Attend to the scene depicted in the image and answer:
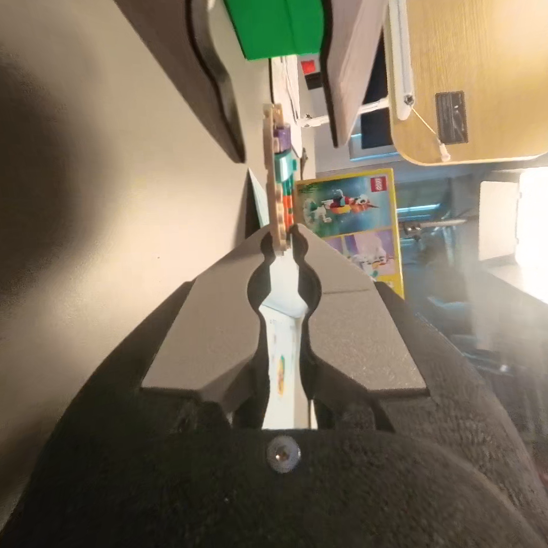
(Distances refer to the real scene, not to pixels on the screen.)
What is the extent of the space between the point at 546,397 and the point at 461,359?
5454 mm

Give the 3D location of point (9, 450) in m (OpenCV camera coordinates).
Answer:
(-0.070, 0.046, 0.085)

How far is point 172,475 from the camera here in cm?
5.1

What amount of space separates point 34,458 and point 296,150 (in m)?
0.456

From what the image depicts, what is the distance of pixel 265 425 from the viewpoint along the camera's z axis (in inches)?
10.56

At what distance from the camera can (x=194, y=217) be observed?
6.78 inches

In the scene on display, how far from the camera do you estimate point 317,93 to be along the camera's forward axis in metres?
3.196

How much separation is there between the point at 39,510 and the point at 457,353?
8.8 cm

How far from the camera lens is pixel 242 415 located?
218 millimetres

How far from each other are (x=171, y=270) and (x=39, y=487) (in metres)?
0.105

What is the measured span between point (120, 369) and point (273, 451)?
41 mm

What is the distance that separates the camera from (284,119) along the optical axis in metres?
0.390

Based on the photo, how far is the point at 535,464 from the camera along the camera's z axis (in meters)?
3.832

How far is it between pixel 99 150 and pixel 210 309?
0.261ft

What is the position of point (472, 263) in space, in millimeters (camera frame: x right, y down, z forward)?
(3185, -201, 4485)

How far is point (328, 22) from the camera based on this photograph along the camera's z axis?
69 millimetres

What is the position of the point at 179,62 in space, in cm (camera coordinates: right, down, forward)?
(-2.6, -5.9, 7.7)

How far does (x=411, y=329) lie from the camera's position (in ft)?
0.257
